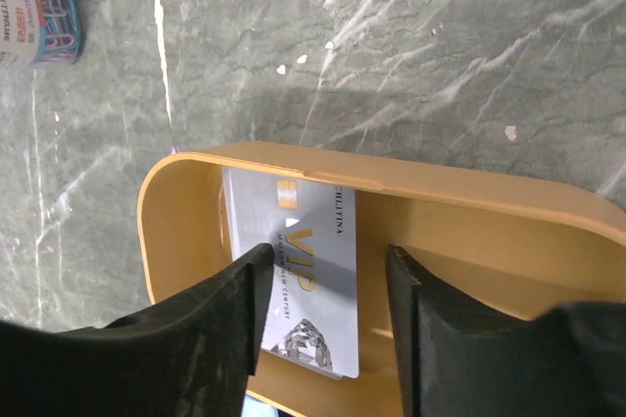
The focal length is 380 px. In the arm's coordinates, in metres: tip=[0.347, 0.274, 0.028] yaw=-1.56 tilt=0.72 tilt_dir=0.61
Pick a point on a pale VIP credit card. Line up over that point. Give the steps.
Pale VIP credit card: pixel (292, 213)
Going straight down, the gripper lands at: (329, 254)
Error right in the picture ≈ -0.011 m
Error up in the picture ≈ 0.018 m
Picture right, in the arm's axes = (cos(yaw), sin(yaw)) = (cos(-1.56), sin(-1.56)) = (0.011, -1.000)
Picture up, in the arm's axes = (-sin(yaw), cos(yaw)) = (1.000, 0.011)
Move = error right × picture right + error up × picture up = -0.011 × (0.011, -1.000) + 0.018 × (1.000, 0.011) = (0.018, 0.011) m
Target = tip + move = (0.347, 0.274) + (0.018, 0.011) = (0.365, 0.285) m
Length of the move = √(0.018² + 0.011²) = 0.021 m
Lined up before moving (within 0.02 m)? 0.021 ≥ 0.02, so no
